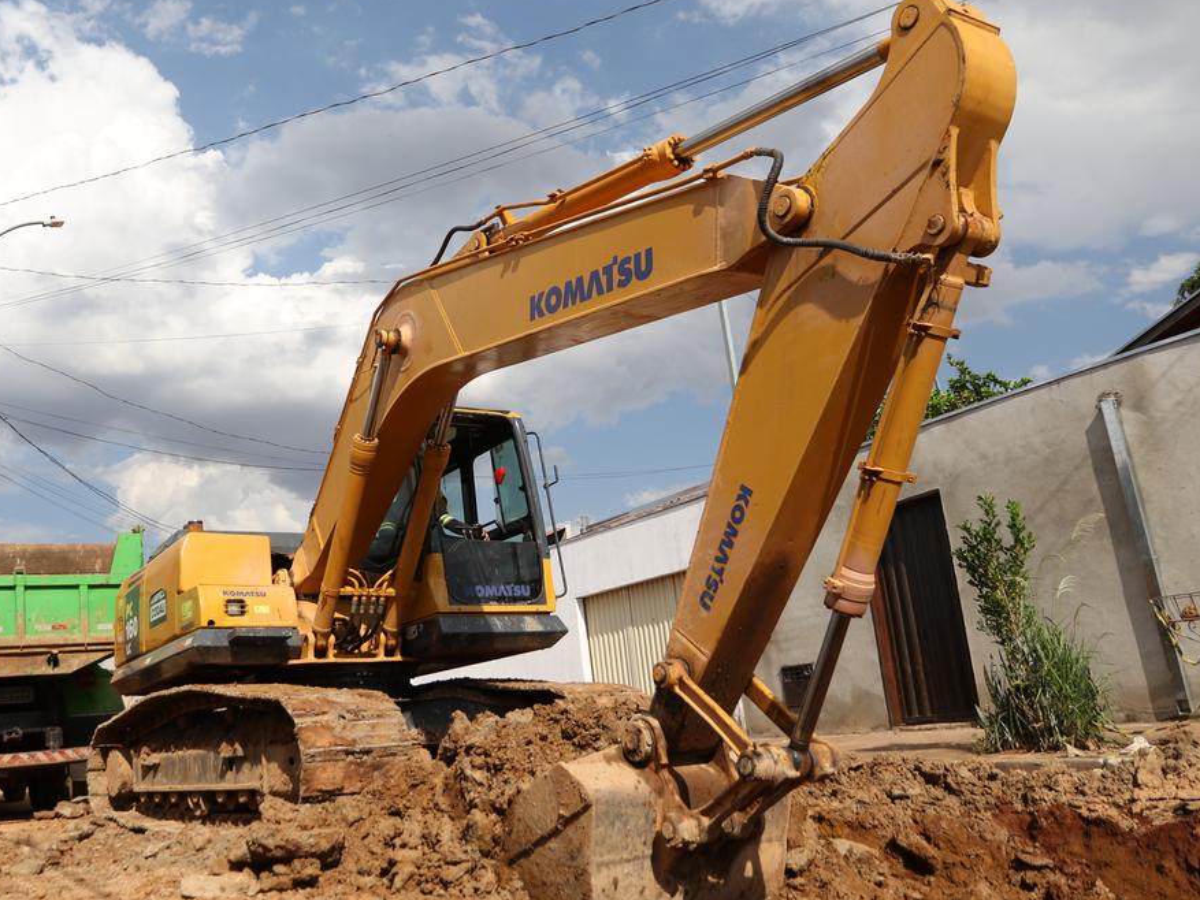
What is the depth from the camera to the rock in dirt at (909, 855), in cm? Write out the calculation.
Edge pixels: (892, 836), (937, 872)
Actual span across the line of sight ≈ 28.9 cm
Apparent span = √((937 - 892)² + (872 - 836)²) = 58 px
Focal length ≈ 1180 px
Distance = focal length × actual span / apparent span = 1180 × 28.9 / 58 = 588.0 cm
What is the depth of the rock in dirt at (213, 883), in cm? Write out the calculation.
Edge pixels: (179, 888), (257, 883)
Actual span across the line of sight ≈ 39.6 cm
Apparent span = √((257 - 179)² + (888 - 883)²) = 78 px
Distance = focal length × actual span / apparent span = 1180 × 39.6 / 78 = 599.1 cm
